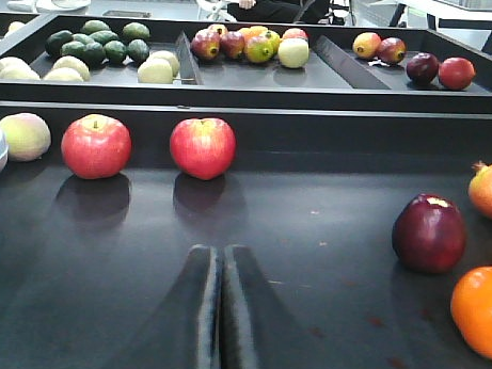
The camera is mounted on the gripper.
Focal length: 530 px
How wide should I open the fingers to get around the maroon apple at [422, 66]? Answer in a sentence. The span of the maroon apple at [422, 66] from edge to edge is 7.6 centimetres.
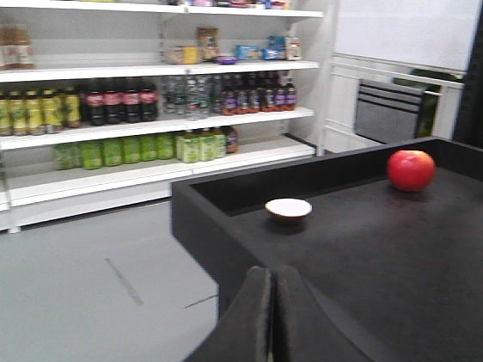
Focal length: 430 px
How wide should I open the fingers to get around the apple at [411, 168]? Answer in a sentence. The span of the apple at [411, 168] from edge to edge is 9.5 centimetres.
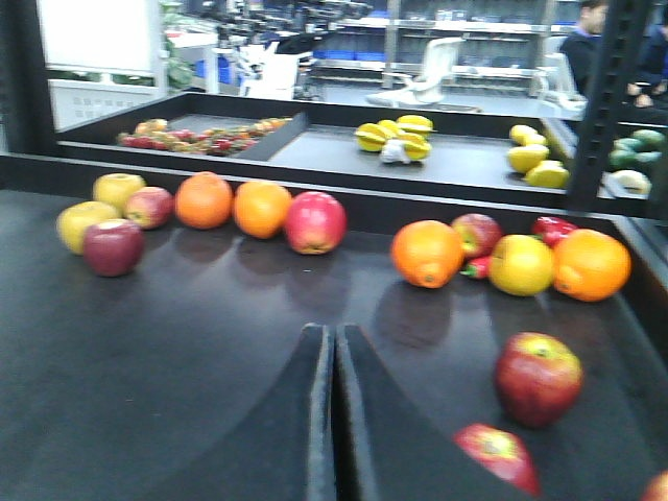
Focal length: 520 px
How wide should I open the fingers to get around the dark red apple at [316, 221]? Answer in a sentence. The span of the dark red apple at [316, 221] from edge to edge is 9.3 centimetres.
